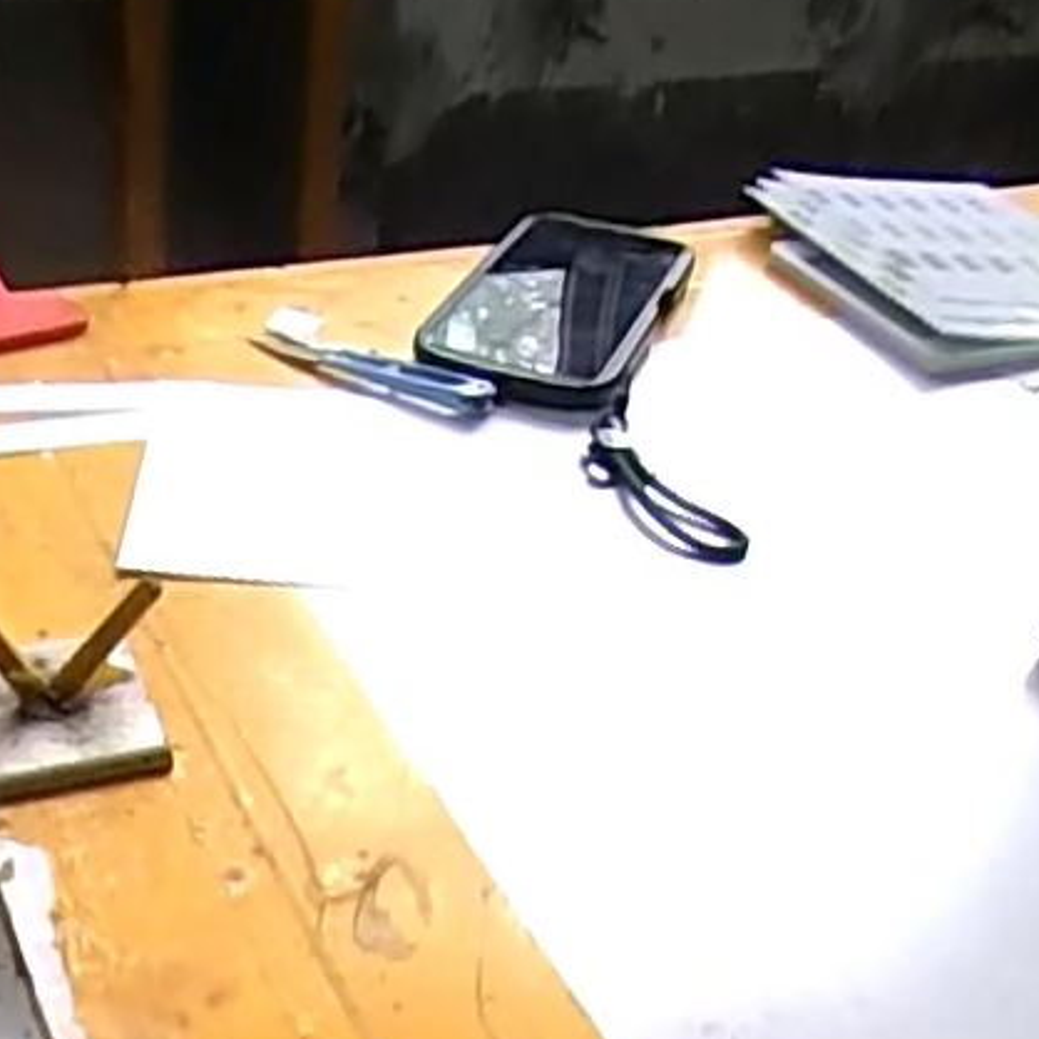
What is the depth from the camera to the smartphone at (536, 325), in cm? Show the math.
Edges: (445, 297), (630, 384)
True size parallel to the image plane ≈ 8.7 cm
Apparent size = √((630 − 445)² + (384 − 297)²) = 204 px
Focal length ≈ 1430 px
Distance from the camera = focal length × true size ÷ apparent size = 1430 × 8.7 ÷ 204 = 61.0 cm
